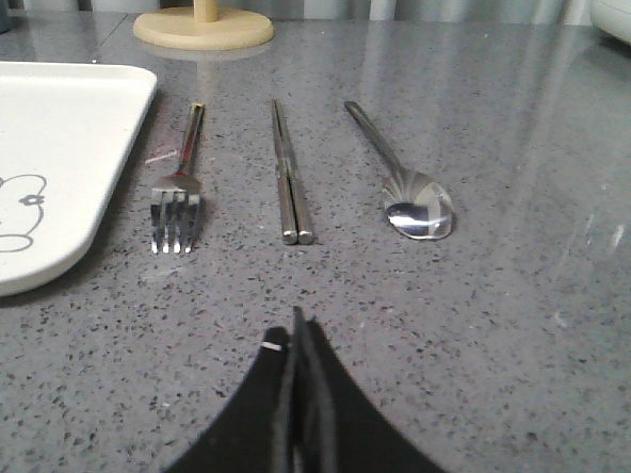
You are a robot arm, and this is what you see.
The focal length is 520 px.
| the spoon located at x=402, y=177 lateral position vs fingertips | Right by 6 centimetres |
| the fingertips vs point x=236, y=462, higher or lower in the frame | Higher |
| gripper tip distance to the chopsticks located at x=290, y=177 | 19 centimetres |
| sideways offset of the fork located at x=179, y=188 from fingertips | Left by 6 centimetres |
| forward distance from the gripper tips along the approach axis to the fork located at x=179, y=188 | 15 centimetres |
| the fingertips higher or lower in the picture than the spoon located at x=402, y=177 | Lower |
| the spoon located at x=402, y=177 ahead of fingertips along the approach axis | 18 centimetres |
